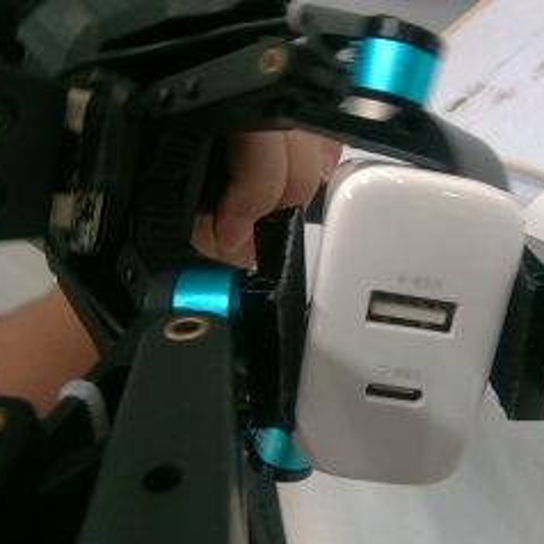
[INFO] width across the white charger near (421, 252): 3.4 centimetres
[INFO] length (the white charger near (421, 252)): 6.0 centimetres
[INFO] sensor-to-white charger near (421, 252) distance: 9.5 centimetres
